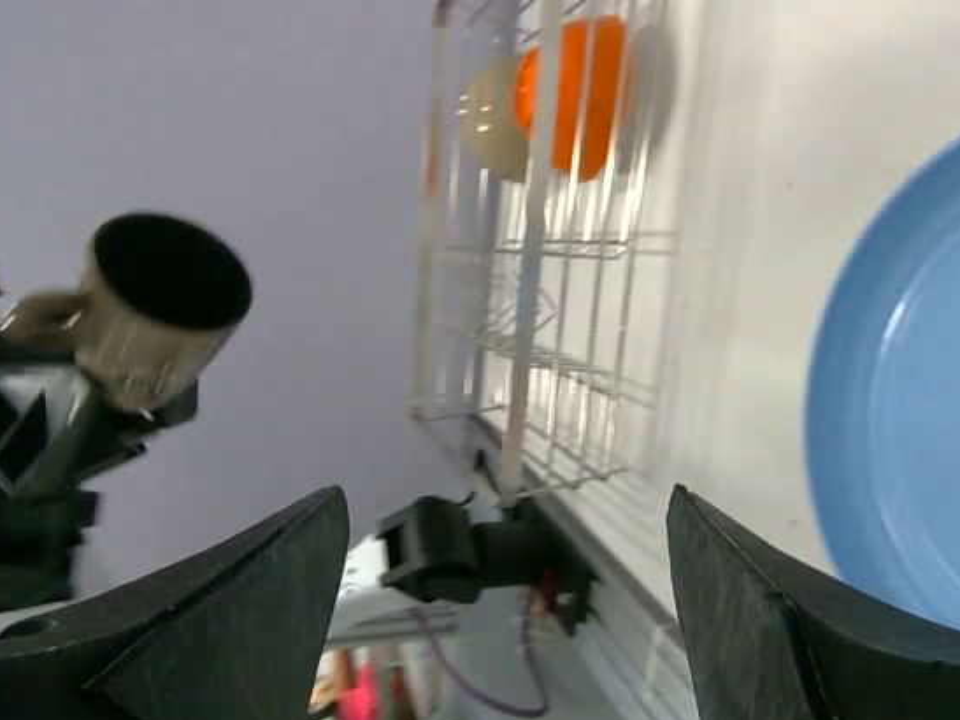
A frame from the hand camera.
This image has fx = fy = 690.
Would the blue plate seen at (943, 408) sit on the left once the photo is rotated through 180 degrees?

yes

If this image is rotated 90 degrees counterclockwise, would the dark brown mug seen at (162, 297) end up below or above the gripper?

below

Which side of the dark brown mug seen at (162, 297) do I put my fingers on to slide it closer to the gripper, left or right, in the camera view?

left

